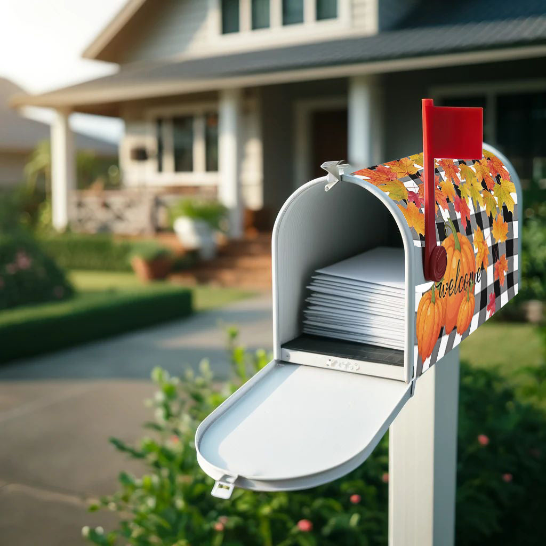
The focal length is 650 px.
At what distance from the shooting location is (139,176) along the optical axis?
16.6 m

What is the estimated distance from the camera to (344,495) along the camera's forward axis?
108 inches

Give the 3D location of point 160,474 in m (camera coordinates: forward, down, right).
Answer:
(2.67, 0.82, -0.46)

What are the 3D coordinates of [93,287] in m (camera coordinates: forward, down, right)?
(11.79, 0.26, -3.24)

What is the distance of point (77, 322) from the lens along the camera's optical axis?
24.4ft

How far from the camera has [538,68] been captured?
12305 millimetres

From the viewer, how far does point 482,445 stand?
3018 millimetres

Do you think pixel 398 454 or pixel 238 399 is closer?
pixel 238 399

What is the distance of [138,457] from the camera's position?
2.75m

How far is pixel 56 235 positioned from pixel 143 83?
4077mm

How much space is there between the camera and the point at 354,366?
1.17 metres

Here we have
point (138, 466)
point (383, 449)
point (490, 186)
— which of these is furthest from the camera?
point (138, 466)

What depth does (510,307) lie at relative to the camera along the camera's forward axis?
26.5ft

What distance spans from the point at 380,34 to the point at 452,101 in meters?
1.99

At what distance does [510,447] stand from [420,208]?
2.56 m

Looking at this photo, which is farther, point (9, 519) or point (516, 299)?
point (516, 299)

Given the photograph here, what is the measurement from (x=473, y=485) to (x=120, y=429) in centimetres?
262

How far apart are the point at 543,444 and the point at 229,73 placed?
10251mm

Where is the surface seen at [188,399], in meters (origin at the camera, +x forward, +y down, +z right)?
(4.89, 0.94, -0.63)

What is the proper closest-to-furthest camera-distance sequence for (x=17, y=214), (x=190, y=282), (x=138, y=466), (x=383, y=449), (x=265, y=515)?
(x=265, y=515)
(x=383, y=449)
(x=138, y=466)
(x=190, y=282)
(x=17, y=214)

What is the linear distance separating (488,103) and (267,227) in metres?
5.41

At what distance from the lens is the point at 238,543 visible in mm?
2322

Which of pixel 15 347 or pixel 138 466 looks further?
pixel 15 347
